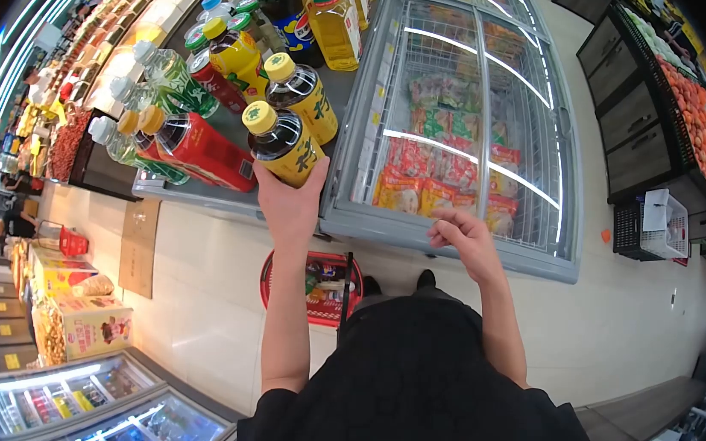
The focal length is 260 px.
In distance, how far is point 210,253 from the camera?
1.73 meters

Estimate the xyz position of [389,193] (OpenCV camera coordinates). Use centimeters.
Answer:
(14.4, -10.7, 104.5)

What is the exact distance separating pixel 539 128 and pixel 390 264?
101.1 centimetres

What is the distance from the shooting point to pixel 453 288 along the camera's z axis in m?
1.37

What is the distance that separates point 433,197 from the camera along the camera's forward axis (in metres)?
1.03

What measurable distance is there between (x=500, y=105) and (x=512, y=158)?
18.58 inches

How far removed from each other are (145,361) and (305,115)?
2.38 metres

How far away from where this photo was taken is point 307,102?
28.0cm

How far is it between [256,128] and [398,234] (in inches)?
20.91

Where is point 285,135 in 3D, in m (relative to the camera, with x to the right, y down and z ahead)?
(-0.074, -0.095, 0.277)

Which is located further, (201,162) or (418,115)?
(418,115)

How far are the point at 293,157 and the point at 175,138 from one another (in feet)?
0.45

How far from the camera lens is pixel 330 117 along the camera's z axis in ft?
1.12

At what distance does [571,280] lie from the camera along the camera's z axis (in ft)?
1.92

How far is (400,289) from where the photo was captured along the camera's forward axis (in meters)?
1.40

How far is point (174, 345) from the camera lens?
1527 millimetres

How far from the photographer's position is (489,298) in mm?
345

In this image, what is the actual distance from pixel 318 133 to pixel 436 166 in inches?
35.19

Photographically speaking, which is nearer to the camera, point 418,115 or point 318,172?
point 318,172

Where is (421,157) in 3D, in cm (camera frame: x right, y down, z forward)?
(30.3, -28.3, 112.5)
